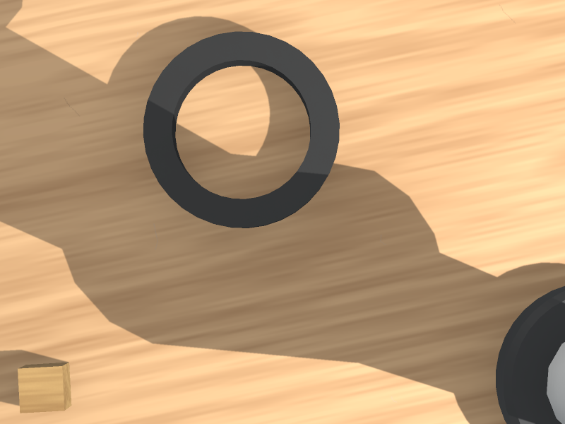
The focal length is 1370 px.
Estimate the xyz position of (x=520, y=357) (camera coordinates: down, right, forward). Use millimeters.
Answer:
(78, 128, 735)

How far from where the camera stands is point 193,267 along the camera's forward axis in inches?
30.41

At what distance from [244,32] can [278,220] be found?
105 mm

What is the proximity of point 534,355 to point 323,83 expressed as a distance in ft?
0.61

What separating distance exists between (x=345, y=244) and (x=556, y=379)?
140mm

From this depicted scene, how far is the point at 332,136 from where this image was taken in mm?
750

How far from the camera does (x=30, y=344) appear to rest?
2.532ft

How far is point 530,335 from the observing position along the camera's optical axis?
736 millimetres

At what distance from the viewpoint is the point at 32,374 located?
2.451ft

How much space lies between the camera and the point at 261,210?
0.75 metres

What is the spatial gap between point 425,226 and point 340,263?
0.170 feet

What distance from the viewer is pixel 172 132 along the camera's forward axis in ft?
2.48

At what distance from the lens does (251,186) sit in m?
0.77

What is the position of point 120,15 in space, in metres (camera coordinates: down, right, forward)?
(-0.111, -0.092, 0.776)

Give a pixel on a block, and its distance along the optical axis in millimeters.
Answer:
(44, 387), 747 millimeters
